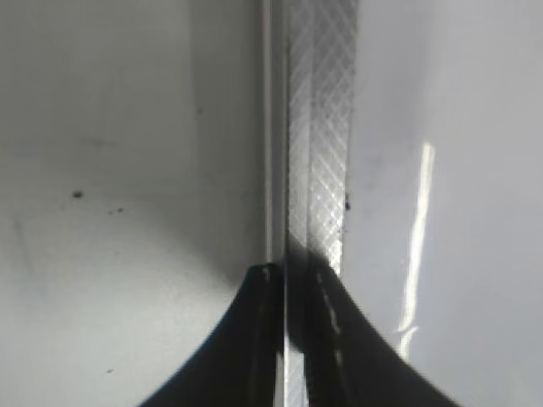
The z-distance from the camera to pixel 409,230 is 12.9 cm.
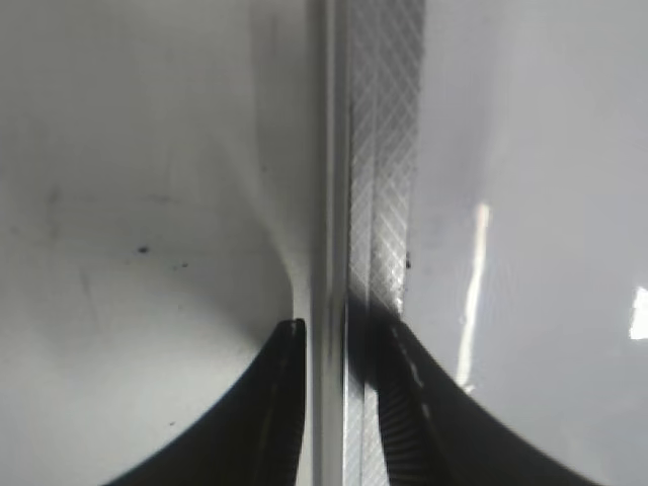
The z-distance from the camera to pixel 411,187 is 11.5 cm.
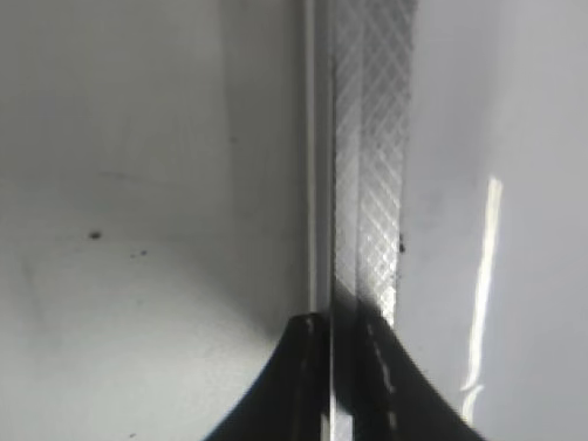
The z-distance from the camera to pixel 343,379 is 11.9 cm.
